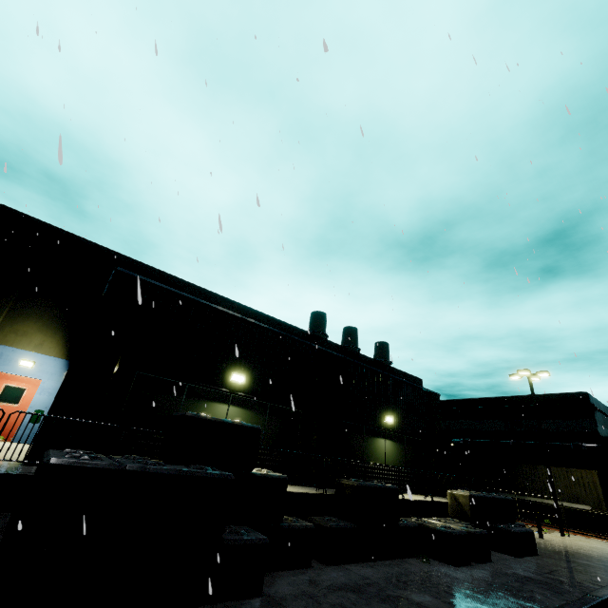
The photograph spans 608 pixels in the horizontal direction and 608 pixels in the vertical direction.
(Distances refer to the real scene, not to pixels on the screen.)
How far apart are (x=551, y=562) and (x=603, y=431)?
26.8 meters

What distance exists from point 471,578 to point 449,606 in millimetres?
2771

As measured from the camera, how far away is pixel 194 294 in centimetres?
1789

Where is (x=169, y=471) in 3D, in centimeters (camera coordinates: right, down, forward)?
(-226, 282, 512)

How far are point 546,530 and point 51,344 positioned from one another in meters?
31.0

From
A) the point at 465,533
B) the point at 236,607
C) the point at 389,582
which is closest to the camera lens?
the point at 236,607

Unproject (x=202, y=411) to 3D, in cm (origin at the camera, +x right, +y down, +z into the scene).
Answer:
(-313, 333, 940)

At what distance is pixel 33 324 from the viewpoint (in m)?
13.6

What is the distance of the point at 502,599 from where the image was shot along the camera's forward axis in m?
6.80

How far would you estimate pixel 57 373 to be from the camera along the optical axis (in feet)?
44.6

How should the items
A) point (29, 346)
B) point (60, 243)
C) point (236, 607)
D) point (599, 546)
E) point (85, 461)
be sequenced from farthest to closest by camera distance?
1. point (599, 546)
2. point (60, 243)
3. point (29, 346)
4. point (236, 607)
5. point (85, 461)

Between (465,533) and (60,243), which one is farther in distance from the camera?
(60,243)

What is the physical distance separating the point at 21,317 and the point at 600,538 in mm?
33952

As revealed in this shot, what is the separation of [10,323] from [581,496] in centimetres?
3742

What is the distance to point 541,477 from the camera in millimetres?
24969

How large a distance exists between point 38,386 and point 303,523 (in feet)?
42.5

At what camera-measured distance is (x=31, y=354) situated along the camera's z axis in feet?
43.4

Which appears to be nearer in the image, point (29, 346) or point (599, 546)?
point (29, 346)

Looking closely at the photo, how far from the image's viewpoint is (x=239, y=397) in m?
10.3

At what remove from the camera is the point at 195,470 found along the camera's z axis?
17.7ft

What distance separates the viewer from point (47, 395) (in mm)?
13180

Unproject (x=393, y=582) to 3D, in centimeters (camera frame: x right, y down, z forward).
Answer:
(205, 636, 693)

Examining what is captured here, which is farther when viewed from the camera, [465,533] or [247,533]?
[465,533]
